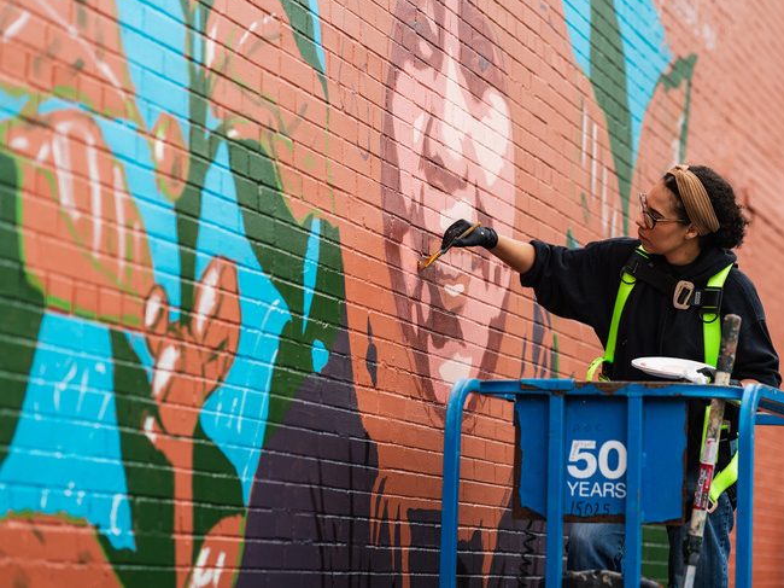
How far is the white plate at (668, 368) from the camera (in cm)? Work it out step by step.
Edge pixels: (631, 363), (714, 374)
Real size ~ 29.1 cm
Size in pixels = sqrt((714 - 631)**2 + (374 - 363)**2) = 84 px
Focal length ~ 1420 px
Distance from the camera = focal length * real size / size in pixels = 1420 * 29.1 / 84 = 491.9 cm
